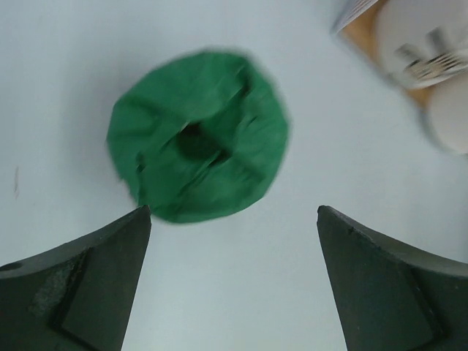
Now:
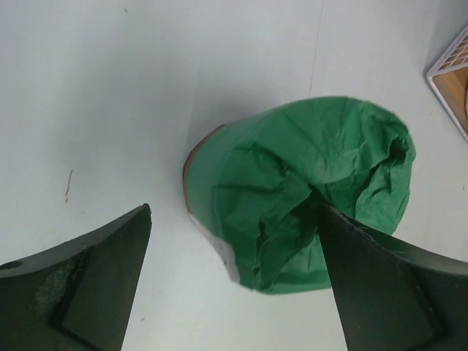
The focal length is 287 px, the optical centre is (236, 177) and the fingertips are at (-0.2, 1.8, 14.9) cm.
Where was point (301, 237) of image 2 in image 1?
[190, 169]
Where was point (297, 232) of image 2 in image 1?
[183, 164]
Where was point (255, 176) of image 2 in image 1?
[131, 122]
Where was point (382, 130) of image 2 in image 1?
[234, 69]
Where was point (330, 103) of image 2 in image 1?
[191, 58]
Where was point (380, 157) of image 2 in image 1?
[236, 89]
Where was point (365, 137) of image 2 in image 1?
[221, 77]
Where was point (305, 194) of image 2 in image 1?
[176, 129]
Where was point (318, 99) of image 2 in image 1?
[183, 57]
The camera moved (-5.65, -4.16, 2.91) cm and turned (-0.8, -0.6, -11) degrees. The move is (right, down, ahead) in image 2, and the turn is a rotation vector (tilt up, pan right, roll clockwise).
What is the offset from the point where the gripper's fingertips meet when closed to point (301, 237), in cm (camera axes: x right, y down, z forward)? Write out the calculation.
Match in image 1: (190, 169)
Lens distortion: small
Corrected for the turn = (190, 169) rotated by (0.8, 0.6, 11) degrees = (196, 157)
Shift in x = 196 − 301 = -105 px
Pixels from centre = 196 − 236 = -40 px
Depth = (focal length × move right − pixels from centre × move ahead) / shift = (287 × (-5.65) − (-40) × 2.91) / (-105) = (-1621.55 − (-116.4)) / (-105) = -1505.15 / (-105) = 14.3 cm
Right of the camera = (x − centre x) × depth / focal length = (301 − 236) × 14.3 / 287 = 3.2 cm
Down from the camera = (y − centre y) × depth / focal length = (237 − 177) × 14.3 / 287 = 3.0 cm
Offset = (right, down, depth) − fingertips = (3.2, 3.0, 14.3) − (-0.2, 1.8, 14.9) = (3.4, 1.2, -0.6) cm
Between the fingers? maybe
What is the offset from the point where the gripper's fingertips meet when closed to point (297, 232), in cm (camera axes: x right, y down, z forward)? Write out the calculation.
Match in image 1: (183, 164)
Lens distortion: small
Corrected for the turn = (183, 164) rotated by (0.8, 0.6, 11) degrees = (190, 150)
Shift in x = 190 − 297 = -107 px
Pixels from centre = 190 − 236 = -46 px
Depth = (focal length × move right − pixels from centre × move ahead) / shift = (287 × (-5.65) − (-46) × 2.91) / (-107) = (-1621.55 − (-133.86)) / (-107) = -1487.69 / (-107) = 13.9 cm
Right of the camera = (x − centre x) × depth / focal length = (297 − 236) × 13.9 / 287 = 3.0 cm
Down from the camera = (y − centre y) × depth / focal length = (232 − 177) × 13.9 / 287 = 2.7 cm
Offset = (right, down, depth) − fingertips = (3.0, 2.7, 13.9) − (-0.2, 1.8, 14.9) = (3.2, 0.9, -1.0) cm
Between the fingers? maybe
